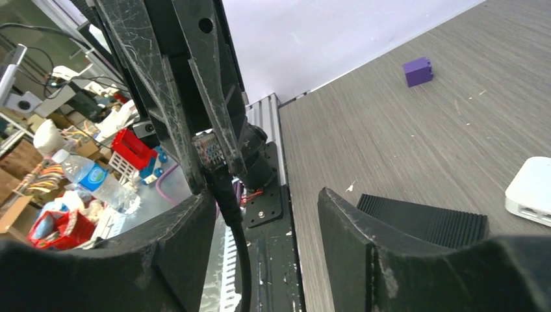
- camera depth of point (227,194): 12.9 centimetres
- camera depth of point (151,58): 13.2 centimetres
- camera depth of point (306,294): 35.6 centimetres
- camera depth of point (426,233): 30.6 centimetres
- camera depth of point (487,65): 44.9 centimetres
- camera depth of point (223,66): 16.1 centimetres
